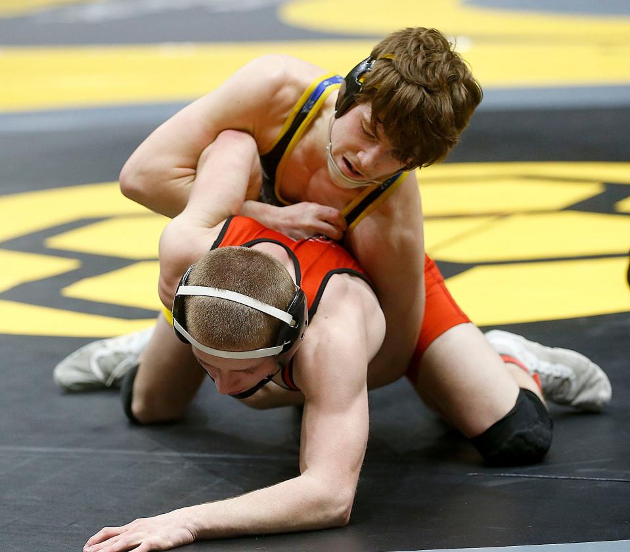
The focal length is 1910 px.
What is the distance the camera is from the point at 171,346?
603 cm

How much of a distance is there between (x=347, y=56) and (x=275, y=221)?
15423 mm

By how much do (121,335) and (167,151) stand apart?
2.13 meters

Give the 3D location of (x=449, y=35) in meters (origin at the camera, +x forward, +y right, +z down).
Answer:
(23.62, 1.66, -2.97)

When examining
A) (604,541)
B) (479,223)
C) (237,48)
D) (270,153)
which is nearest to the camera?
(604,541)

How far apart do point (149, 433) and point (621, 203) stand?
5.31m

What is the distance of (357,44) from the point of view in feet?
74.2

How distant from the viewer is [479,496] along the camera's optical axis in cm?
497

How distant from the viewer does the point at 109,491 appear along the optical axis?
197 inches

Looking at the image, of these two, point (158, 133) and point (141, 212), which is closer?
point (158, 133)

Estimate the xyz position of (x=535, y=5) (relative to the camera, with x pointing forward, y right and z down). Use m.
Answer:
(31.69, 3.66, -4.49)

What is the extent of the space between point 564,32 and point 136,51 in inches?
224

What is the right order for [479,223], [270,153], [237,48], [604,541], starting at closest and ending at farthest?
[604,541], [270,153], [479,223], [237,48]

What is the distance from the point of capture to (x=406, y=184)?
5453mm

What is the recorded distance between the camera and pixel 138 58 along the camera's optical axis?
22812 mm

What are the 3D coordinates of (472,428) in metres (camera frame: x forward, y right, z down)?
(5.62, 0.46, 0.45)

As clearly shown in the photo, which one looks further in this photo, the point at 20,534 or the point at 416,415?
the point at 416,415

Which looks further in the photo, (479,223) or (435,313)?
(479,223)

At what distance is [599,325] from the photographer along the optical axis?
24.7 feet

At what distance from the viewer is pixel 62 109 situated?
1716cm

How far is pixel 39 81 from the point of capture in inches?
773

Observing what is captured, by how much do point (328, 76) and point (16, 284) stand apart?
3.56 metres

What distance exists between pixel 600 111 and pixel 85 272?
7.65 meters
